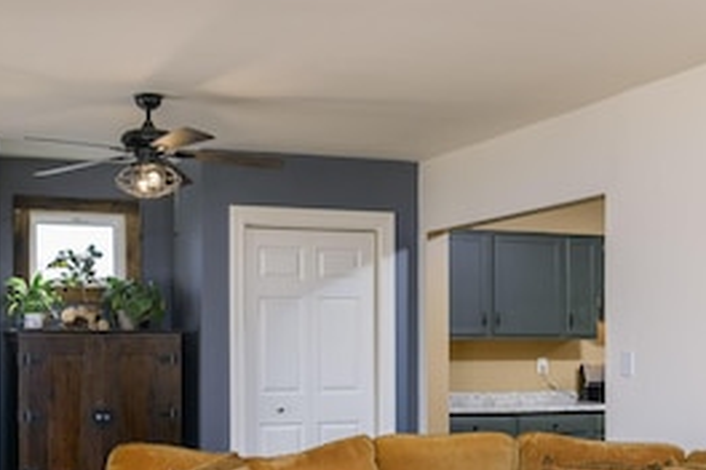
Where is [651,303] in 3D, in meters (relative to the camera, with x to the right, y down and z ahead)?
(1.36, 0.33, 5.10)

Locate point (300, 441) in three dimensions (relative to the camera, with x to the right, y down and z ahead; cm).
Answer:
(-33, 131, 664)

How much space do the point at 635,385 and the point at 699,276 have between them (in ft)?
2.06

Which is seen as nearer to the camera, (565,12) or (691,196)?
(565,12)

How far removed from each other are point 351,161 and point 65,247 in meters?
1.93

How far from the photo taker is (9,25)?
13.2 feet

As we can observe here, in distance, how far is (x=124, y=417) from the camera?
620 centimetres

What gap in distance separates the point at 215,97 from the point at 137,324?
189 cm

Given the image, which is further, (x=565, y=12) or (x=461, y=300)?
(x=461, y=300)

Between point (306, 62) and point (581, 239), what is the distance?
379 cm

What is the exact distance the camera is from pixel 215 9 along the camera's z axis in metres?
3.94

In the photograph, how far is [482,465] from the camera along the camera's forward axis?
440 cm

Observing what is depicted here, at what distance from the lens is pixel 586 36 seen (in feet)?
14.5

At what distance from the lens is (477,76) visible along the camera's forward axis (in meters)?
4.98

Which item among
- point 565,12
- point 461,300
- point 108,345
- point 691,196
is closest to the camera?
point 565,12

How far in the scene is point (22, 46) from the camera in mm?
4305

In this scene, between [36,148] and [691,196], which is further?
[36,148]

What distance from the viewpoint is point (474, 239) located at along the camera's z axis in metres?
7.60

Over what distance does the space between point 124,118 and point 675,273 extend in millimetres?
2836

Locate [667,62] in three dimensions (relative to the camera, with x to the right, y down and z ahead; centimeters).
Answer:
(132, -71, 484)

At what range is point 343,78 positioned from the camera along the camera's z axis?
4.97 metres

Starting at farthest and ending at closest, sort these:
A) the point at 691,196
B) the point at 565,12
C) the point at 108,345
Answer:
the point at 108,345, the point at 691,196, the point at 565,12

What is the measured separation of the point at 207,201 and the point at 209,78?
67.9 inches
